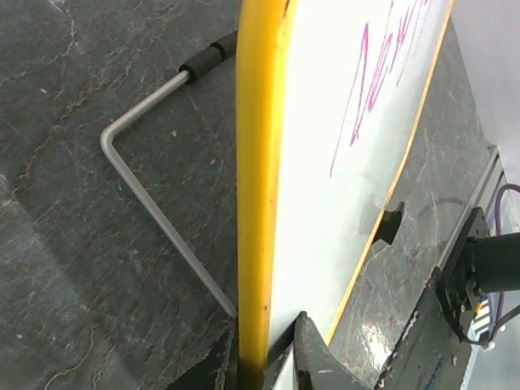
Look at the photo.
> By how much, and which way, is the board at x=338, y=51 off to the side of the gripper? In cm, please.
right 1.4 centimeters
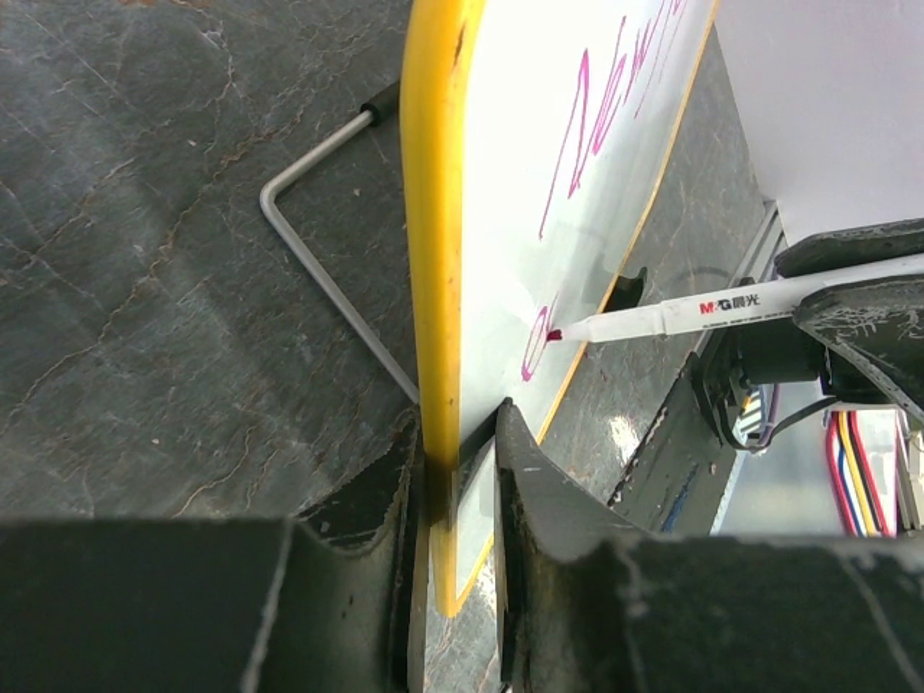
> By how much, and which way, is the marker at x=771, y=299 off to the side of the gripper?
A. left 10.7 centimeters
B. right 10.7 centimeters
B
